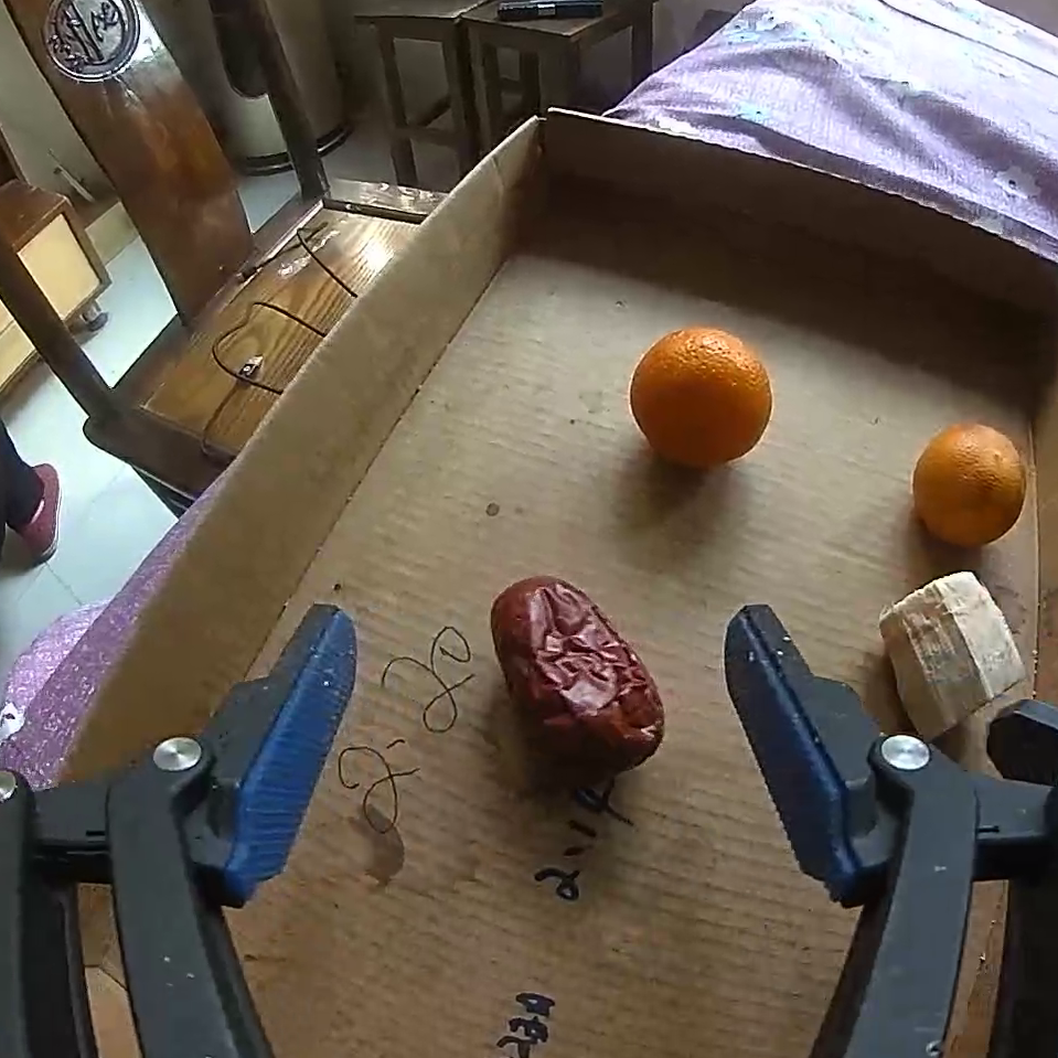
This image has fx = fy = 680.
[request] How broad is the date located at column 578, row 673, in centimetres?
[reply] Roughly 2.5 centimetres.
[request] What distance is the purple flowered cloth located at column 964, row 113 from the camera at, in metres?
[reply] It's 0.311 metres away.
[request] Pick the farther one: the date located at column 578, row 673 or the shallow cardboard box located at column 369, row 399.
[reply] It would be the shallow cardboard box.
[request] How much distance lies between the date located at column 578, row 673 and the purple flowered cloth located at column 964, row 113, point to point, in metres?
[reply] Just about 0.388 metres.
